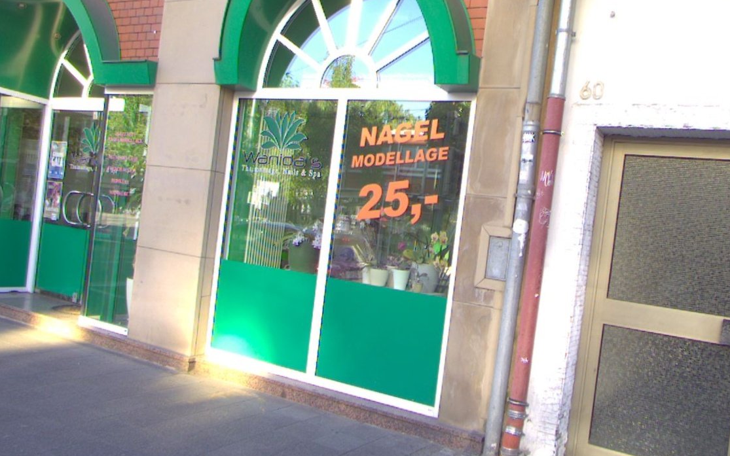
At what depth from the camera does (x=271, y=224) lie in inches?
243

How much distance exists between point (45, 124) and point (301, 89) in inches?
142

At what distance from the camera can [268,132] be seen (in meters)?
5.99

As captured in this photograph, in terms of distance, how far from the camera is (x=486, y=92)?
14.6 feet

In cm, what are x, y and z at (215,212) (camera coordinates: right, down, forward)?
(-129, -13, 577)

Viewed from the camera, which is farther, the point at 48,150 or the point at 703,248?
the point at 48,150

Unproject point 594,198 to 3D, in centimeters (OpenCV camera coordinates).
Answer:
(153, -19, 419)

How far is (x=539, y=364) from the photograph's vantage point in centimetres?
420

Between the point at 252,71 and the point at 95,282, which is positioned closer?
the point at 252,71

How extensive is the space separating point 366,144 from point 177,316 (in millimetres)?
2264

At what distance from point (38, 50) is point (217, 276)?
3.93 metres

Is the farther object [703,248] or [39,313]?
[39,313]

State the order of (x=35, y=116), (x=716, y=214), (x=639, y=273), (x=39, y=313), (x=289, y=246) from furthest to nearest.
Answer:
(x=35, y=116), (x=39, y=313), (x=289, y=246), (x=639, y=273), (x=716, y=214)

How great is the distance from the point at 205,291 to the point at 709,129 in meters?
4.14

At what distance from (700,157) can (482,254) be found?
152 cm

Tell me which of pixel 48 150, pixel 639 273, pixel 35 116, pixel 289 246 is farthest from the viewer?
pixel 35 116

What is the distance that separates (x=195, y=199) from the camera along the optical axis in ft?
18.9

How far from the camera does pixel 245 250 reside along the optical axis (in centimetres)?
602

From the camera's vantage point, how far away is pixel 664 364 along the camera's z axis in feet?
13.1

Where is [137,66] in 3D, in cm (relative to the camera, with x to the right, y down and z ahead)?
(-205, -140, 612)

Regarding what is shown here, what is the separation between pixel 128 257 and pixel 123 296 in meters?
0.40

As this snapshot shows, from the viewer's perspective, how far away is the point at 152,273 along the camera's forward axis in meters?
6.01

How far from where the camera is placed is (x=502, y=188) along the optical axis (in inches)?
171
